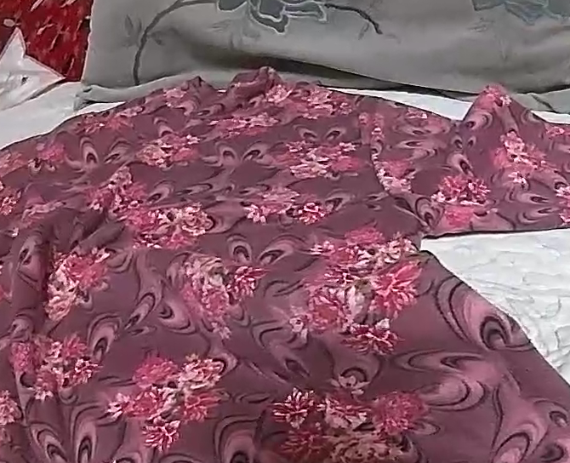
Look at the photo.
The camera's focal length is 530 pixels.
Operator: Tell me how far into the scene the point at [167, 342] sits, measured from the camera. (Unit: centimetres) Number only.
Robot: 28.9
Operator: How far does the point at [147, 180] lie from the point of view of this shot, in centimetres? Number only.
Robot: 42.0
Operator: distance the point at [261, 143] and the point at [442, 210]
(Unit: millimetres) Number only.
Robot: 182
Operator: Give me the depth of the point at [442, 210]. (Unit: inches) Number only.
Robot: 13.1
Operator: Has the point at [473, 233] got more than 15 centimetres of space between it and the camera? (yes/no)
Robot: yes
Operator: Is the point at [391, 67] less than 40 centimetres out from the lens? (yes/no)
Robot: no
